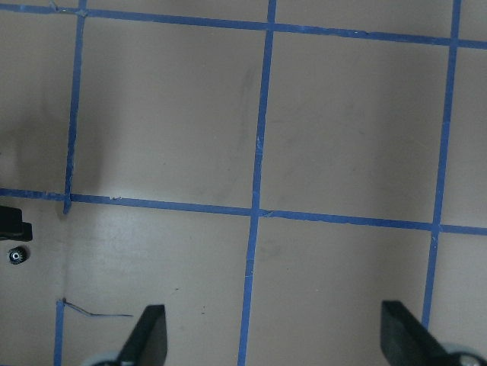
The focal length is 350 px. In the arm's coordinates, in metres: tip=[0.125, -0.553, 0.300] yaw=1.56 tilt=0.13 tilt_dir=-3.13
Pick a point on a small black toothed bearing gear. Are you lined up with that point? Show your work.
Small black toothed bearing gear: pixel (17, 255)
Spot straight below the gripper: (256, 231)
Error right in the picture ≈ -0.311 m
Error up in the picture ≈ -0.022 m
Picture right, in the arm's axes = (cos(yaw), sin(yaw)) = (cos(1.56), sin(1.56)) = (0.011, 1.000)
Picture up, in the arm's axes = (-sin(yaw), cos(yaw)) = (-1.000, 0.011)
Move = error right · picture right + error up · picture up = -0.311 · (0.011, 1.000) + (-0.022) · (-1.000, 0.011) = (0.019, -0.311) m
Target = tip + move = (0.125, -0.553) + (0.019, -0.311) = (0.144, -0.864) m
Length of the move = √(0.019² + (-0.311)²) = 0.312 m
Lined up (within 0.02 m)? 0.312 ≥ 0.02, so no
